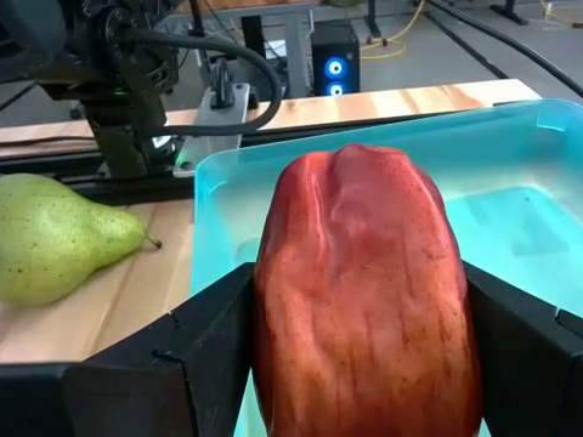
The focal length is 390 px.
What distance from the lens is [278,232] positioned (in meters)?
0.087

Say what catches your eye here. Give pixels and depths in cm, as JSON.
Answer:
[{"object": "pear", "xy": [45, 248], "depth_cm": 22.8}, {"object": "red pepper", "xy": [358, 291], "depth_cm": 7.8}]

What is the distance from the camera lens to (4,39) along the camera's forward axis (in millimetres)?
131

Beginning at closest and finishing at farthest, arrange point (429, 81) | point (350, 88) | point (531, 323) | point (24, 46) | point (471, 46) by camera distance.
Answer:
point (531, 323) → point (24, 46) → point (350, 88) → point (429, 81) → point (471, 46)

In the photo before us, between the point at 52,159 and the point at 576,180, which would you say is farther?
the point at 52,159

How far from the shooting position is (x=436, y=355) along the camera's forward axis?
7.4cm

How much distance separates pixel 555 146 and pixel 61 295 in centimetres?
34.5

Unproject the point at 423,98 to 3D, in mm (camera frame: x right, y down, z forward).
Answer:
(151, -137, 441)

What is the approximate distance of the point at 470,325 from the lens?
77 millimetres

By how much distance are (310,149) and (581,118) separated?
0.600 feet

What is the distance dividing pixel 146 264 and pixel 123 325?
51mm

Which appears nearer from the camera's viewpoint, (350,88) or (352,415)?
(352,415)

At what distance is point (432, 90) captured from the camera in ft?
1.500

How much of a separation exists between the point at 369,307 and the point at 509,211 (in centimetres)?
24.2

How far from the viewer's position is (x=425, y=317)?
0.075m

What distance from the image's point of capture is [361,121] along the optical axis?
1.202 ft

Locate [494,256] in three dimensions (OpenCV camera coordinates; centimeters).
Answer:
(12.9, 2.4, 24.2)

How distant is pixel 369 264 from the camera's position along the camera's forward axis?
79 mm
